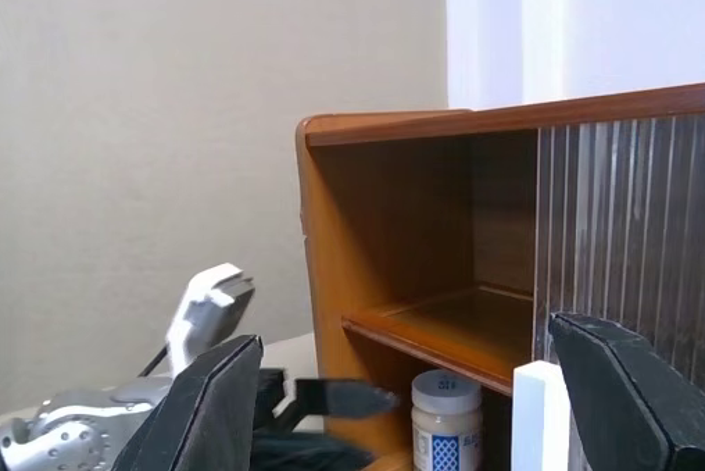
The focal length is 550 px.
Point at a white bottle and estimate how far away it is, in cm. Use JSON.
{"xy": [447, 420], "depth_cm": 40.1}
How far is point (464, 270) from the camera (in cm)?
50.9
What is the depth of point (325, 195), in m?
0.409
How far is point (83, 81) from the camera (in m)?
0.687
